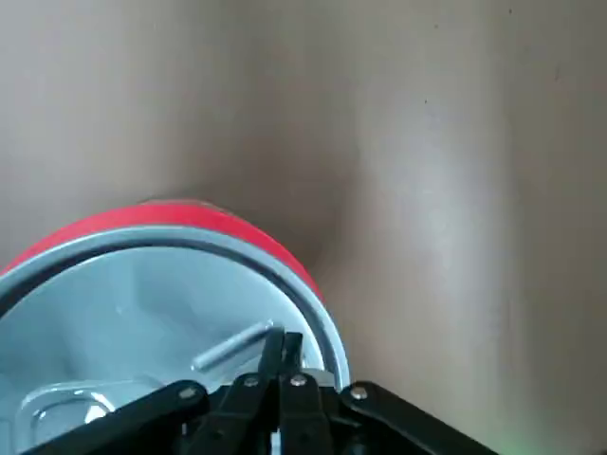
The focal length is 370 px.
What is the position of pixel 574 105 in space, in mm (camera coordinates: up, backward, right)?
(161, -460, 340)

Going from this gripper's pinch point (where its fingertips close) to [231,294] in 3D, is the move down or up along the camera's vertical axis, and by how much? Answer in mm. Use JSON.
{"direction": "up", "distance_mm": 24}

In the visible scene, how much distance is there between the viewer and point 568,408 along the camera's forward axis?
0.505m

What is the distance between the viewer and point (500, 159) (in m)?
0.435

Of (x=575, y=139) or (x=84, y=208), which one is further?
(x=575, y=139)

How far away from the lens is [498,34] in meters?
0.418

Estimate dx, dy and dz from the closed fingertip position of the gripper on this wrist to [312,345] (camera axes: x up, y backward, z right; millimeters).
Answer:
(0, -10, 12)

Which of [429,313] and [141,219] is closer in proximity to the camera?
[141,219]

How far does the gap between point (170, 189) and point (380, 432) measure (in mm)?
293

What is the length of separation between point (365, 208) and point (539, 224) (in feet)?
0.795

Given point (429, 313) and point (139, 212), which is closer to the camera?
point (139, 212)

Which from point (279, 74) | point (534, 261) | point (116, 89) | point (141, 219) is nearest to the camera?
point (141, 219)

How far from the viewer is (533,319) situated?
0.472 metres

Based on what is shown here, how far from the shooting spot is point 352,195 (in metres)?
0.385

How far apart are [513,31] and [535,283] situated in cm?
30.7

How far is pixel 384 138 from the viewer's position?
0.390m

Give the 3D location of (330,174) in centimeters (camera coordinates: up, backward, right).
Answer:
(5.9, -37.6, 2.6)

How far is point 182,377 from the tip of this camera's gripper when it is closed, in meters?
0.048

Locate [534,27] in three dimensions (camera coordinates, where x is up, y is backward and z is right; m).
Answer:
(0.243, -0.432, 0.271)

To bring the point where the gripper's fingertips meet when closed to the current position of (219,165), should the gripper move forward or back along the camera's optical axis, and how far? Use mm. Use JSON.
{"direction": "forward", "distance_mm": 188}

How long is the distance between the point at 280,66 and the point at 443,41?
0.188m

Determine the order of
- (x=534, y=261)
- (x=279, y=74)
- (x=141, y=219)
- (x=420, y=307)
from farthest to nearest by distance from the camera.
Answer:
1. (x=534, y=261)
2. (x=420, y=307)
3. (x=279, y=74)
4. (x=141, y=219)

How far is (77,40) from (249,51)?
143 mm

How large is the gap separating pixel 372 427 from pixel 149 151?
304mm

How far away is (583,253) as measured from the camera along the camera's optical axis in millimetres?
488

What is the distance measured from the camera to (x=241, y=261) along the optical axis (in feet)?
0.503

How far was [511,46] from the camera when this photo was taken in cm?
42.5
